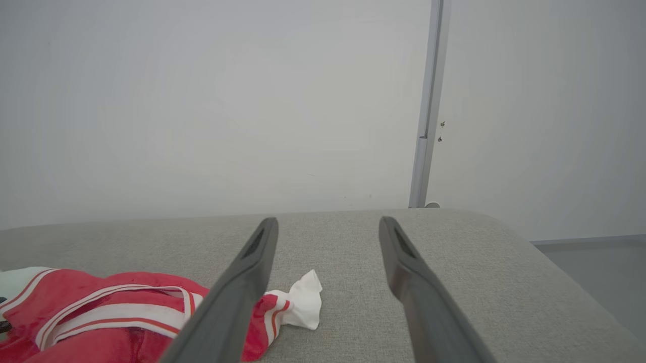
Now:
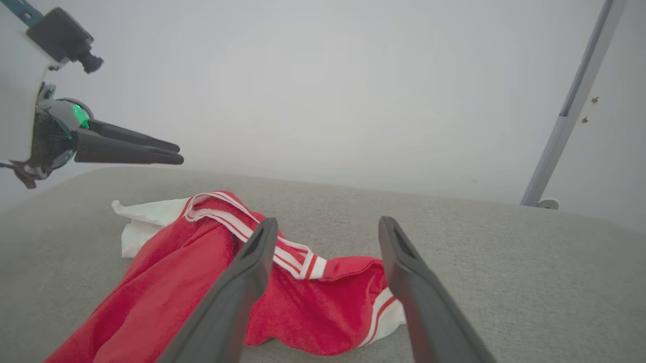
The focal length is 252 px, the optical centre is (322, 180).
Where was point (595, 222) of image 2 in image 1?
[450, 211]
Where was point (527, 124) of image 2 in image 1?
[399, 146]
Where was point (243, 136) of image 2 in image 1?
[157, 180]
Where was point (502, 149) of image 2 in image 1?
[386, 167]
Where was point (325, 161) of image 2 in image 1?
[244, 194]
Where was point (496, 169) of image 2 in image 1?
[385, 183]
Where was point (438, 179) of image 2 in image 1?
[344, 197]
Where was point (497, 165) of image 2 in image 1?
[385, 180]
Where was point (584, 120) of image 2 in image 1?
[439, 139]
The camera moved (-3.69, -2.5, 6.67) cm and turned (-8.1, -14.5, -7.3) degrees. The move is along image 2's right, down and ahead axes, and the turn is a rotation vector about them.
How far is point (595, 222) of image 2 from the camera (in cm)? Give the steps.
In image 1: (450, 211)
Lens distortion: too large to triangulate
Depth ≈ 33.9 cm
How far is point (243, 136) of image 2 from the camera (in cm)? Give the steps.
In image 1: (157, 180)
Lens distortion: small
Without the rotation = (157, 180) rotated by (8.1, 14.5, 7.3) degrees = (238, 131)
Disparity in x = 238 − 243 = -5 px, too small to triangulate
Depth ≈ 60.0 cm
